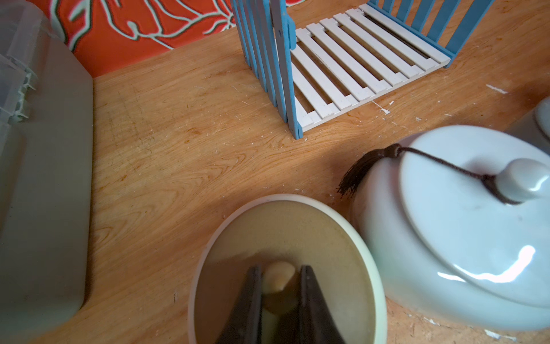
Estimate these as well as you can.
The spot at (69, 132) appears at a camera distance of 10.1 inches.
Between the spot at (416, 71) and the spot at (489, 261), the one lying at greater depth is the spot at (416, 71).
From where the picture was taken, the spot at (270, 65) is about 9.0 inches away.
